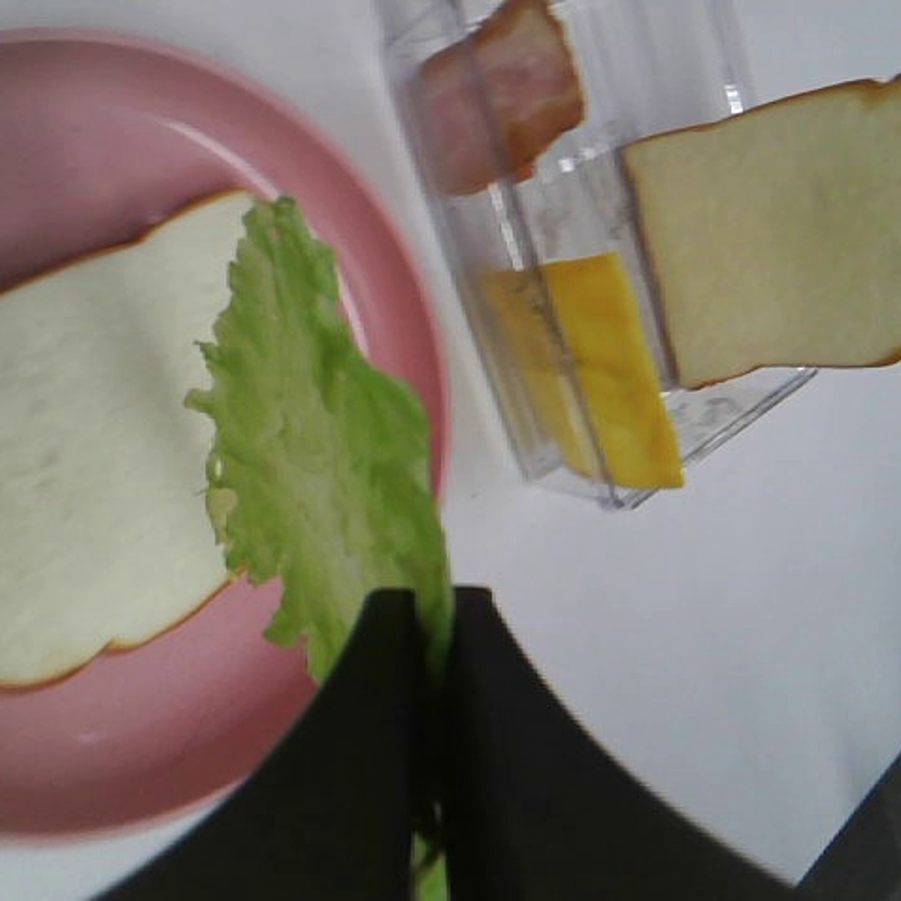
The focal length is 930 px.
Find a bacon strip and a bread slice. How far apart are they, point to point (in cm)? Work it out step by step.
Bacon strip: at (524, 70), depth ≈ 27.6 cm
Bread slice: at (826, 227), depth ≈ 34.1 cm
Offset across the image ≈ 12.2 cm
Depth offset = 34.1 - 27.6 = 6.5 cm
Straight-line distance = sqrt(offset across the image^2 + depth offset^2) = sqrt(12.2^2 + 6.5^2) = 13.8 cm
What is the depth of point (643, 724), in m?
0.408
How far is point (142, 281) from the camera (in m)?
0.256
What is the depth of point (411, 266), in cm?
30.1
